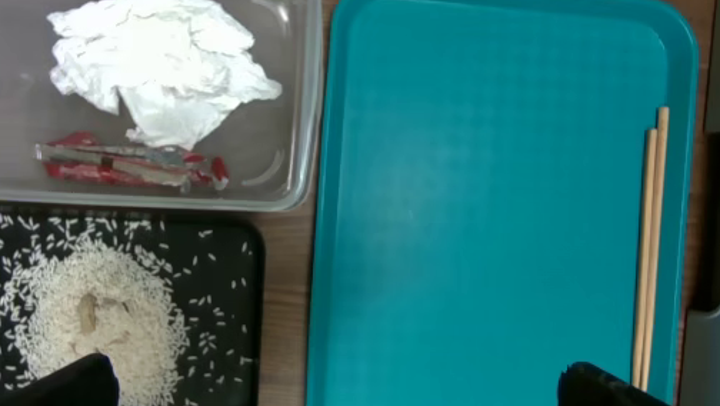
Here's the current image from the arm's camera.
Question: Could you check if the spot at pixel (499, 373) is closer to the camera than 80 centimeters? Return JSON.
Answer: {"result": true}

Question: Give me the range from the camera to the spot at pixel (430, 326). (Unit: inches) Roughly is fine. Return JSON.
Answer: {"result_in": 15}

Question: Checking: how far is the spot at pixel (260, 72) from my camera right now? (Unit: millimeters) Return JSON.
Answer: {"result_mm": 354}

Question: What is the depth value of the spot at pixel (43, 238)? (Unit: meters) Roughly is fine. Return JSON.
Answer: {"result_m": 0.34}

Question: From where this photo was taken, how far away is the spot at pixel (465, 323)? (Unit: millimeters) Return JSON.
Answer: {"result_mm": 384}

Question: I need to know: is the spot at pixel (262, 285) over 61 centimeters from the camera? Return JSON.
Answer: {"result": false}

